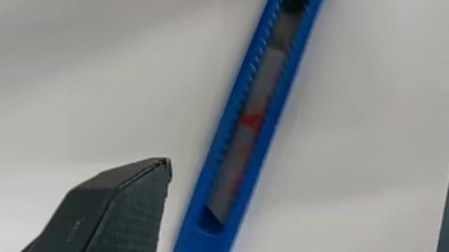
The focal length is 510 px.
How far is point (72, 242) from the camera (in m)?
0.066
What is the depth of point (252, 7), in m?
0.150
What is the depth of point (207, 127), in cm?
13.9
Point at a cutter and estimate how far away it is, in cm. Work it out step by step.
Location: (269, 83)
Edges: (238, 75), (288, 94)
Span in the image = sqrt((288 - 238)**2 + (94 - 75)**2) = 53 px
Physical span ~ 1.6 cm
Distance = focal length * physical span / span in the image = 510 * 1.6 / 53 = 15.4 cm
